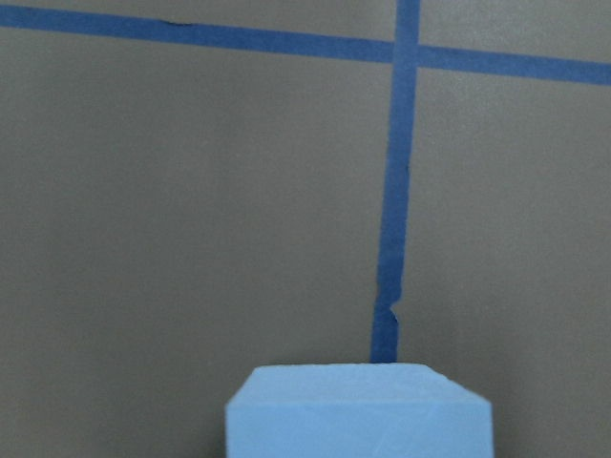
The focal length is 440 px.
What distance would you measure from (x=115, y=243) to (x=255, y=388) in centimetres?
9.0

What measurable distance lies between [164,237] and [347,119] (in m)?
0.09

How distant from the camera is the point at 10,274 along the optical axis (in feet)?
0.55

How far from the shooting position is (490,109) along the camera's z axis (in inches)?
7.10

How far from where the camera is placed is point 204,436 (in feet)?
0.52

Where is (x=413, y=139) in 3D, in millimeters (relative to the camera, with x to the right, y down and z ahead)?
(44, -35, 178)

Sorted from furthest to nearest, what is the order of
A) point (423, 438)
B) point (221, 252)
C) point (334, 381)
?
point (221, 252) → point (334, 381) → point (423, 438)

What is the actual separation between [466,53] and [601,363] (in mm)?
133

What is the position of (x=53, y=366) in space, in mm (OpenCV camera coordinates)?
(-93, 52, 162)

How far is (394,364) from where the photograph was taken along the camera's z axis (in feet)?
0.51

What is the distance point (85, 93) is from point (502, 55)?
174 millimetres

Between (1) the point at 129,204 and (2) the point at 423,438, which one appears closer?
(2) the point at 423,438

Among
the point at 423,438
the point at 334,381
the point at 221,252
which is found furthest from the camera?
the point at 221,252

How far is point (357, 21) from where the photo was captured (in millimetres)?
187

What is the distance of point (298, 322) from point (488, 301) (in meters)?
0.07

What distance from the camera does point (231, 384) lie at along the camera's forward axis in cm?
16.2

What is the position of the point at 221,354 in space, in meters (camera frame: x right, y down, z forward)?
(-0.031, 0.047, 0.163)

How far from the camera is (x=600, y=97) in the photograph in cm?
18.1

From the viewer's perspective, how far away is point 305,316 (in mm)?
166

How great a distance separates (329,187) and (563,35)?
0.12 m

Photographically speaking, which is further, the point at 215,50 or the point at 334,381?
the point at 215,50

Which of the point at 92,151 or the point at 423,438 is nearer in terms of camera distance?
the point at 423,438

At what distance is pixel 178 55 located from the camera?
0.18 metres
